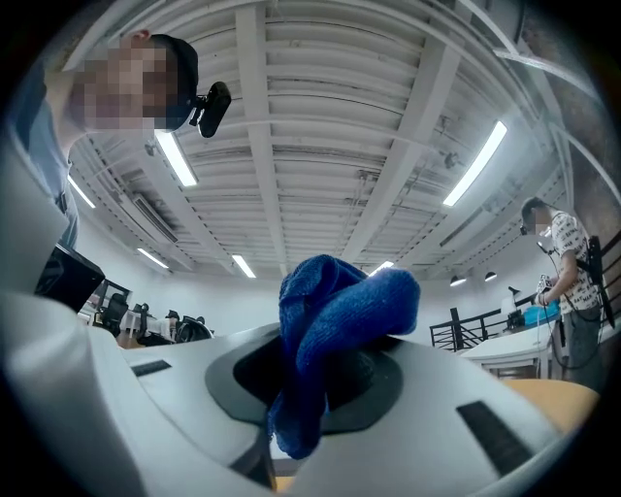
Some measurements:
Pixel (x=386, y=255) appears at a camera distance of 3.51 metres.
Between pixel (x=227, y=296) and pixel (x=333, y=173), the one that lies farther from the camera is pixel (x=227, y=296).
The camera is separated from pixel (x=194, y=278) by 3.69 metres.
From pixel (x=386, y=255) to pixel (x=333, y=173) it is 2.68 metres.
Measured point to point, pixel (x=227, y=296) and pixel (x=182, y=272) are 1.87 metres apart.
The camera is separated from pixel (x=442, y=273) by 3.51 metres.
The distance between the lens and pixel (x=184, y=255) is 3.53 metres.
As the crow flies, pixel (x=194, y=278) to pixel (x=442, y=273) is 7.47 metres.
